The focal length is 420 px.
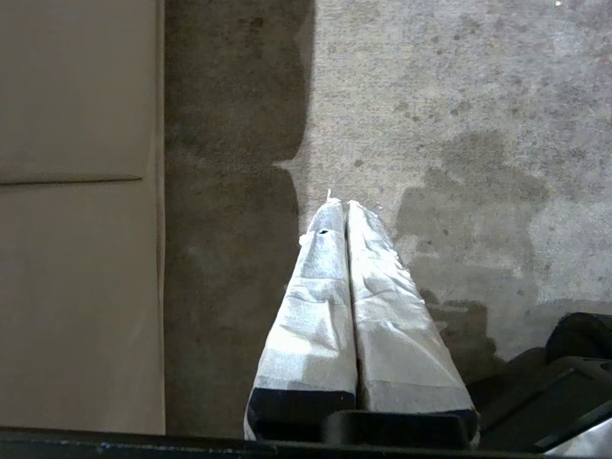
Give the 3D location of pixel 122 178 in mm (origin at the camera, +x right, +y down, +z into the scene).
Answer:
(-133, -36, 299)

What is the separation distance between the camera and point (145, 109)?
32.4 centimetres

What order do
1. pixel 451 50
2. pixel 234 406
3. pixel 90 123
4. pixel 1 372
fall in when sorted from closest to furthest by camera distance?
pixel 1 372 < pixel 90 123 < pixel 451 50 < pixel 234 406

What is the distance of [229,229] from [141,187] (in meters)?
0.204

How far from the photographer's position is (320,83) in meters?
0.504

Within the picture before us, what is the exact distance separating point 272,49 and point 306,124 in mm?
98

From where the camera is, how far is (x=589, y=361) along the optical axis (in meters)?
0.352

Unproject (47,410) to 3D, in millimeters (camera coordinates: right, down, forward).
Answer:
(-132, 92, 208)

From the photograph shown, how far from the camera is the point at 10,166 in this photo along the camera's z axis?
0.604 feet

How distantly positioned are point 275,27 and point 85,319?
400mm

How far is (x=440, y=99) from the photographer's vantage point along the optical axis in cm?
50.1

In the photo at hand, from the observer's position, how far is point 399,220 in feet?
1.713

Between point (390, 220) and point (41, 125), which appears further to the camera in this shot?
point (390, 220)

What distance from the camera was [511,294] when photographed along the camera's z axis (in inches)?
20.80

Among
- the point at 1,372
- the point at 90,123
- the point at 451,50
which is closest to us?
the point at 1,372

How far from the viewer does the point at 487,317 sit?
53.4cm

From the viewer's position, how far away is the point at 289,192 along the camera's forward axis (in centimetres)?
52.2

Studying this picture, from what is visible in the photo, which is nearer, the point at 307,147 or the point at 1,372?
the point at 1,372

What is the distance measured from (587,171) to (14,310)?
0.583 metres

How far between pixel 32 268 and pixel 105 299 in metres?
0.077

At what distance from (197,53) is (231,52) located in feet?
0.136

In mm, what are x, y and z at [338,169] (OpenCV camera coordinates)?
(40, -74, 517)
